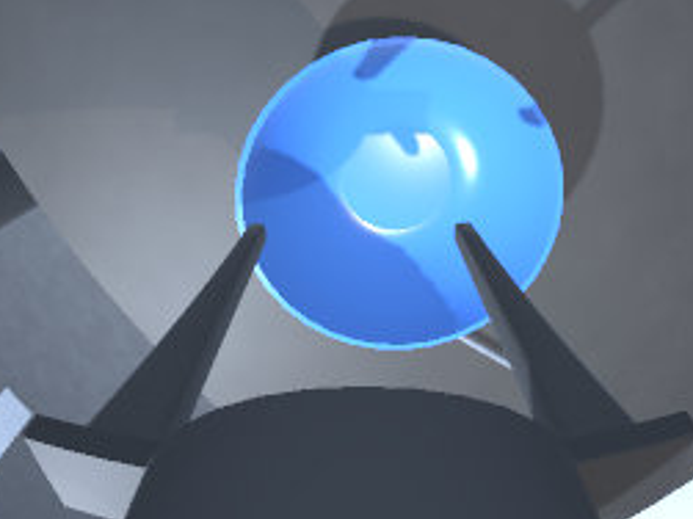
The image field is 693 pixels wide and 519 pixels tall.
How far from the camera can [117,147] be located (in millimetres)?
240

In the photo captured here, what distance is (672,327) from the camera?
286mm

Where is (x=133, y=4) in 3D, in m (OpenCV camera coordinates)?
(-0.115, -0.130, 0.204)

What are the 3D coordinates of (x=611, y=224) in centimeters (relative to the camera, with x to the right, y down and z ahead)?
(15.9, -1.5, 25.2)

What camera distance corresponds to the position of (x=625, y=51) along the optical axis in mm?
206

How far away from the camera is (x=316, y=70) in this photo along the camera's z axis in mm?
172

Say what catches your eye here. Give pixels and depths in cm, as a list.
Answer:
- bowl (396,189): 24.1 cm

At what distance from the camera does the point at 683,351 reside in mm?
297

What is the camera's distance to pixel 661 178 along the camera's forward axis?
0.237m

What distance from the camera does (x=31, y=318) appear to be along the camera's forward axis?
1.277 m

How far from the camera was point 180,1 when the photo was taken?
20.4 centimetres

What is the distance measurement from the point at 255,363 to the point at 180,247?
0.090m
